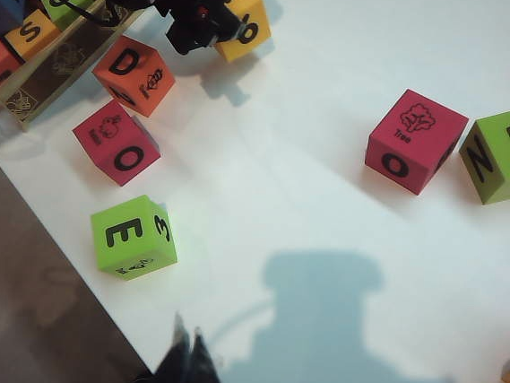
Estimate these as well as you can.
[request] In top-left-origin pixel coordinates, is the y of the lime green block seen at <132, 231> minus the y of the magenta block seen at <419, 133> positive or negative?
[reply] Positive.
[request] Imagine showing someone this image flipped left-to-right; which object would they see farther right, the yellow block seen at <38, 30> or the lime green block seen at <132, 231>?
[reply] The yellow block.
[request] To have a horizontal scan of the image reach the lime green block seen at <132, 231> only after the yellow block seen at <38, 30>, should it begin at the left or right edge?
[reply] Left.
[request] Measuring distance in pixels from the image's bottom edge, which of the magenta block seen at <419, 133> or the lime green block seen at <132, 231> is closer?
[reply] The lime green block.
